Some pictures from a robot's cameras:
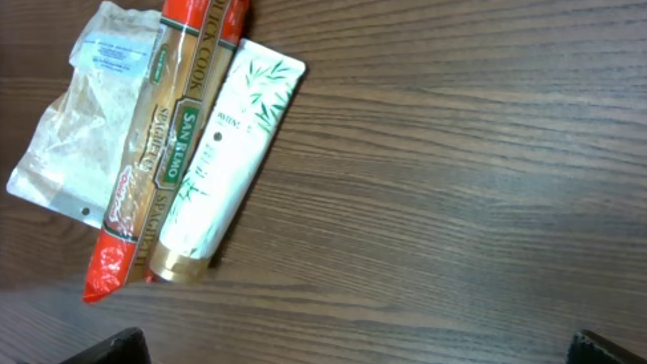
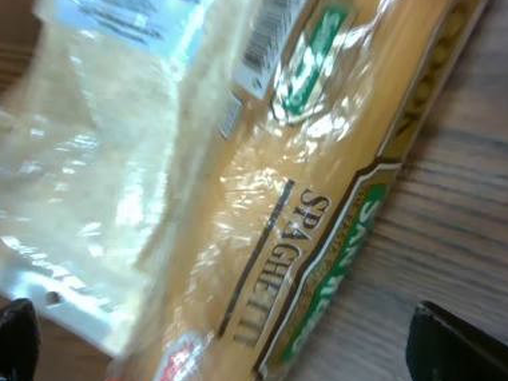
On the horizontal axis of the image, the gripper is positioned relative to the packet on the left.
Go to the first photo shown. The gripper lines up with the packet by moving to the left.
